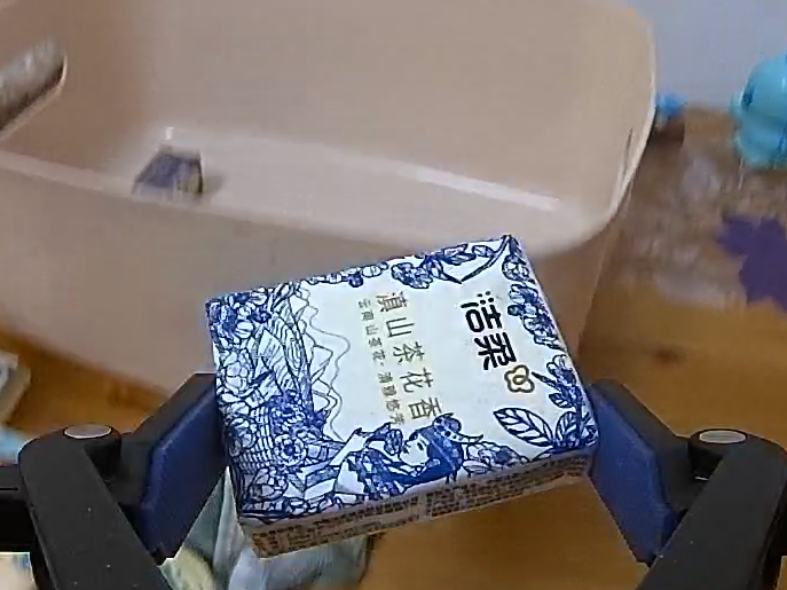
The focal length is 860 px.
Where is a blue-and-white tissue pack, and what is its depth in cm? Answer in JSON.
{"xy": [406, 388], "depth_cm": 13.2}
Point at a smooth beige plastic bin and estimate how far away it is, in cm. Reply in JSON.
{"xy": [361, 110], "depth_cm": 45.1}
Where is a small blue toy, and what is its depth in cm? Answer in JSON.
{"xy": [781, 94], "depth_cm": 45.5}
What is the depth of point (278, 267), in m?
0.252
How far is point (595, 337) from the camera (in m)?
0.372
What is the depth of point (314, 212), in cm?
44.0
